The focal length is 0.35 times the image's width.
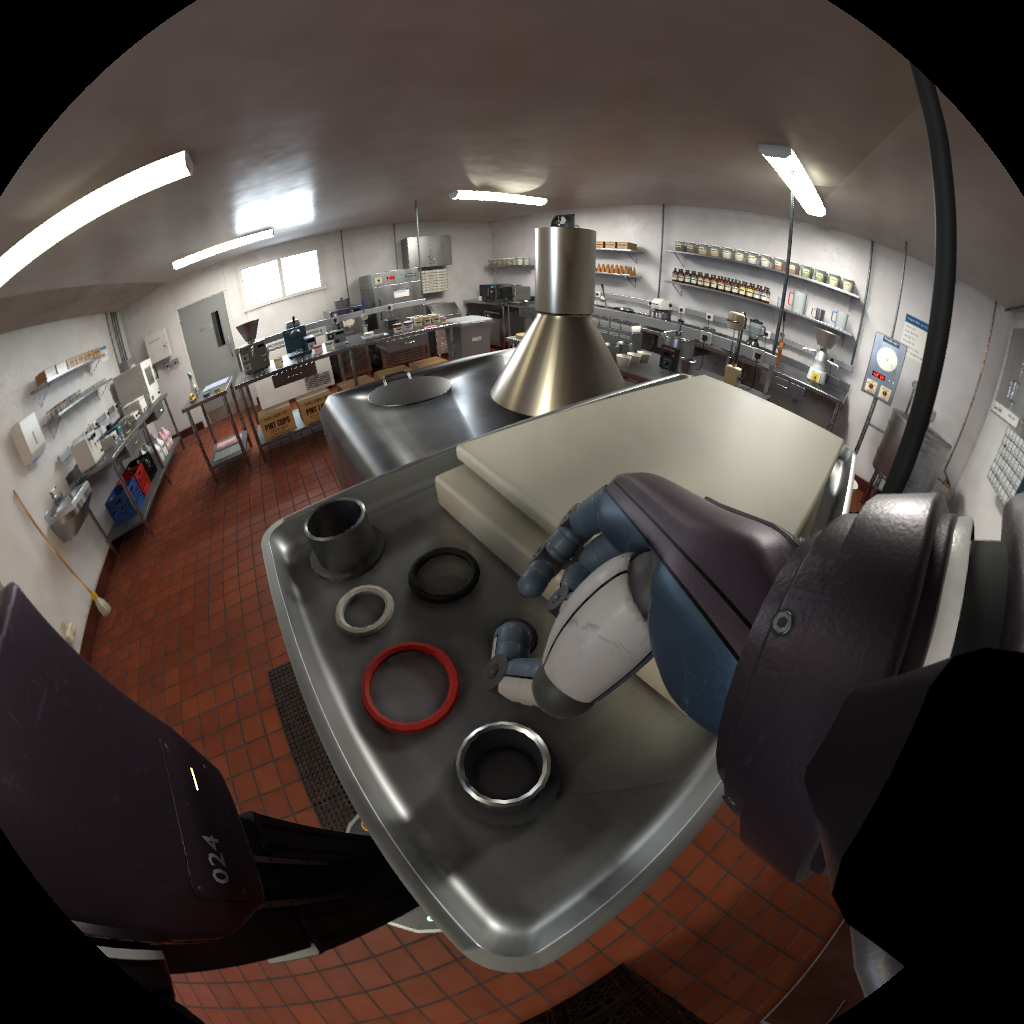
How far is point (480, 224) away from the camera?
527.1 centimetres

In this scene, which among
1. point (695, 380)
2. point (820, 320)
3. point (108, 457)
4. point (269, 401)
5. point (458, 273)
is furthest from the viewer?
point (458, 273)

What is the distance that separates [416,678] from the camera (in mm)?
186

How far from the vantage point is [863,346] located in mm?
2027

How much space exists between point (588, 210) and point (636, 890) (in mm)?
5861

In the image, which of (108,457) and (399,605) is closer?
(399,605)

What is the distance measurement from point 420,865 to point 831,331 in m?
4.299

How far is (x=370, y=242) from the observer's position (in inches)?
174.69

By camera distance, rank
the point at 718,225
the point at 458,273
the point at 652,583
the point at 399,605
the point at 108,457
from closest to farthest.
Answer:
1. the point at 652,583
2. the point at 399,605
3. the point at 108,457
4. the point at 718,225
5. the point at 458,273

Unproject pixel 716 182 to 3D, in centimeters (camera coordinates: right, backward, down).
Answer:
(167.2, -173.6, -269.4)

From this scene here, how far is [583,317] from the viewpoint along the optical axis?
53.9 centimetres

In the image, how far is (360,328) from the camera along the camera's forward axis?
15.048 ft

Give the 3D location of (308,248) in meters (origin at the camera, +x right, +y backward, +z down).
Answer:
(-3.121, -3.900, -4.041)

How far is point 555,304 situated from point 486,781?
606 millimetres

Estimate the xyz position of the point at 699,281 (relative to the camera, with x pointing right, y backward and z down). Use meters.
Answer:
(2.046, -3.028, -2.516)

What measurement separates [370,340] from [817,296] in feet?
14.884

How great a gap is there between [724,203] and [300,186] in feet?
12.796

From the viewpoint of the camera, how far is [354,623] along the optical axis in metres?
0.215

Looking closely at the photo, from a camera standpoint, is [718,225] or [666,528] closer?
[666,528]

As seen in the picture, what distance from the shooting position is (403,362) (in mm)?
5263

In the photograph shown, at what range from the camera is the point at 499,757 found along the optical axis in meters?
0.148

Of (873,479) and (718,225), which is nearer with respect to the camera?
(873,479)

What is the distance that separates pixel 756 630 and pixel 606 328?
293.5 centimetres
